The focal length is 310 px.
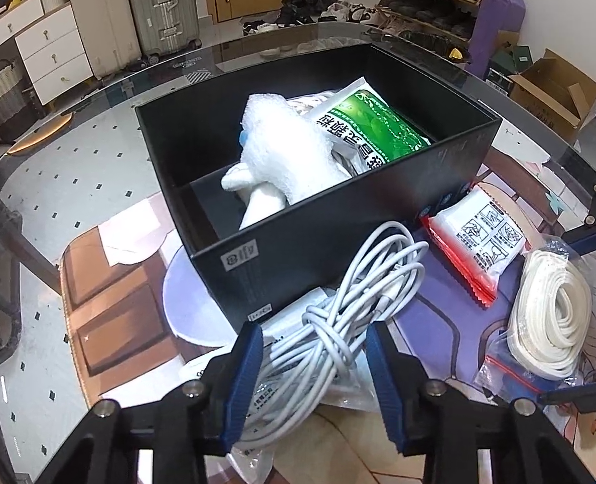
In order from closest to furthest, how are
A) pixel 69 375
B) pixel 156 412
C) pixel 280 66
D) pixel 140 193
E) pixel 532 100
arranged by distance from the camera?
pixel 156 412 < pixel 280 66 < pixel 140 193 < pixel 69 375 < pixel 532 100

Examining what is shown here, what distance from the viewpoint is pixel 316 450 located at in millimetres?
115

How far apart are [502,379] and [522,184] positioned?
17.1 cm

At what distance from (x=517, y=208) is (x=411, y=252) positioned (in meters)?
0.140

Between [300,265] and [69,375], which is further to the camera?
[69,375]

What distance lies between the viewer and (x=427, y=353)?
0.139 m

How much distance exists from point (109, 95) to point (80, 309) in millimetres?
338

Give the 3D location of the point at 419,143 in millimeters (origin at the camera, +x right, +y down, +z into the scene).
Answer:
(76, -63, 178)

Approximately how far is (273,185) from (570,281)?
190 millimetres

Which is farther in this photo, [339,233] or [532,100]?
[532,100]

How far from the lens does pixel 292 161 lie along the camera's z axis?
0.136 metres

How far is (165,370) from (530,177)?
31.4 centimetres

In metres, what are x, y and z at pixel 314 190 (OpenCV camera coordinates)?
(0.007, -0.022, 0.133)

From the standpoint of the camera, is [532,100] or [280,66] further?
[532,100]

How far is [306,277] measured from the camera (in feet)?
0.461

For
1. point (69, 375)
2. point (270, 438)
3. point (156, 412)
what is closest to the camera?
point (156, 412)

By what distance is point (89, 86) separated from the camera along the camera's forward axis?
1.253m

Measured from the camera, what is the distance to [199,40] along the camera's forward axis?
1429mm

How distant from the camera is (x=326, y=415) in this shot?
0.409ft

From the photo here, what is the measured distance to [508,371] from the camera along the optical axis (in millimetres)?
128

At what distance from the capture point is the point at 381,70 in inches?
7.83

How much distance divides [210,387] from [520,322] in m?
0.153

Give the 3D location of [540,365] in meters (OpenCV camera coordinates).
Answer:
(0.127, 0.065, 0.116)
